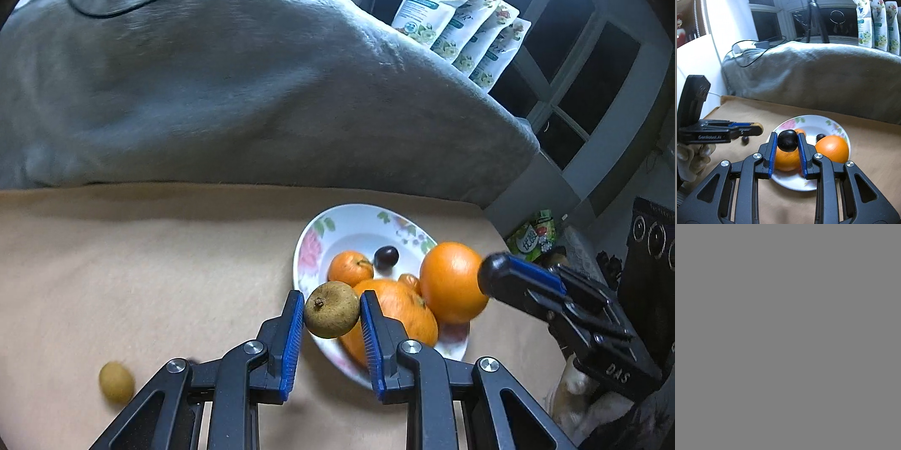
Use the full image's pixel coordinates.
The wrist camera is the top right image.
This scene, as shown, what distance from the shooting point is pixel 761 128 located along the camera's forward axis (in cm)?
19.0

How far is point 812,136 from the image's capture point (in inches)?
9.64

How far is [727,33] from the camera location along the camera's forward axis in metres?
0.371

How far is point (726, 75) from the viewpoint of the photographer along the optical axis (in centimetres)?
43.3

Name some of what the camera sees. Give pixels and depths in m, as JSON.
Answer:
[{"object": "dark plum", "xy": [787, 140], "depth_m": 0.119}, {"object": "plate", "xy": [819, 120], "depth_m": 0.251}]

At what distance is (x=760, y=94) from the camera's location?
0.342 metres

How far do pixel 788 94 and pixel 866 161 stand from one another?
260mm

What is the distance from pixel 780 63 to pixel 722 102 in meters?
0.400

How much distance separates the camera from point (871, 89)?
0.181 meters

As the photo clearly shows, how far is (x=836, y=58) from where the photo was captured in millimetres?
183

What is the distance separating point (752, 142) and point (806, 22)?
39.6 cm

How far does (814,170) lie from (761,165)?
1.55 inches

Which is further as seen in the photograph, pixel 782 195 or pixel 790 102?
pixel 790 102

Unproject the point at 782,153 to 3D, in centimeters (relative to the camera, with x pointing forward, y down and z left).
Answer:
(16.3, 6.7, 1.0)

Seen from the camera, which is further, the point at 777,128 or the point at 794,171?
the point at 777,128

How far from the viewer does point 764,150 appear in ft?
0.292

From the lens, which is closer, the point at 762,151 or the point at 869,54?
the point at 762,151

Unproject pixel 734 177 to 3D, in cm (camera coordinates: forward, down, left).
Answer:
(6.1, 5.0, 4.1)
